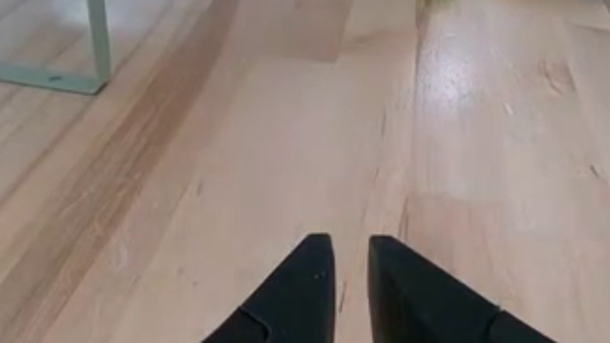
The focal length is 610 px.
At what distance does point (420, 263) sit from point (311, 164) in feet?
0.61

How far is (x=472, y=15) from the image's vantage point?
418mm

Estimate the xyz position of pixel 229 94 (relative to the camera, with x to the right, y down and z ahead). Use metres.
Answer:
(-0.040, -0.041, 0.319)

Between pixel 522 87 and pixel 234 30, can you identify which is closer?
pixel 522 87

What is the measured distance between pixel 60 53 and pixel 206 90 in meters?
0.09

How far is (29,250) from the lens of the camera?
0.22 m

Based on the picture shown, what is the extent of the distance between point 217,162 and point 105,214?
0.182 feet

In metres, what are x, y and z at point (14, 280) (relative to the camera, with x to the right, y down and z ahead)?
(-0.103, 0.038, 0.213)

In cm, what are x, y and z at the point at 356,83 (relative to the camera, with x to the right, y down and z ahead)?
(2.8, -4.9, 33.6)

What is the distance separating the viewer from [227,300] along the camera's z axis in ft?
0.70

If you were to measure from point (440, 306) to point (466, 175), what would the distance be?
210 mm

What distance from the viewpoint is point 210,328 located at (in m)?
0.20

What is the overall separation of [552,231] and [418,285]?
0.625 feet

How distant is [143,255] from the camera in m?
0.23

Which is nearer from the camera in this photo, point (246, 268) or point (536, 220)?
point (246, 268)

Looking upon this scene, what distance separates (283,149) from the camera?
284 mm

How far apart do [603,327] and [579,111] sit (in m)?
0.15

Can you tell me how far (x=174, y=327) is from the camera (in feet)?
0.66

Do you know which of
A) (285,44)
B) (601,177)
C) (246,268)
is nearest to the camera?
(246,268)

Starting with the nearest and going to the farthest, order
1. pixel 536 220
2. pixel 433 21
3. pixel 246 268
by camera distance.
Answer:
pixel 246 268 → pixel 536 220 → pixel 433 21

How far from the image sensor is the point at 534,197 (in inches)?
10.59

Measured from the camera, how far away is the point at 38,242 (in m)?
0.23

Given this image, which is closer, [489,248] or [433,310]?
[433,310]
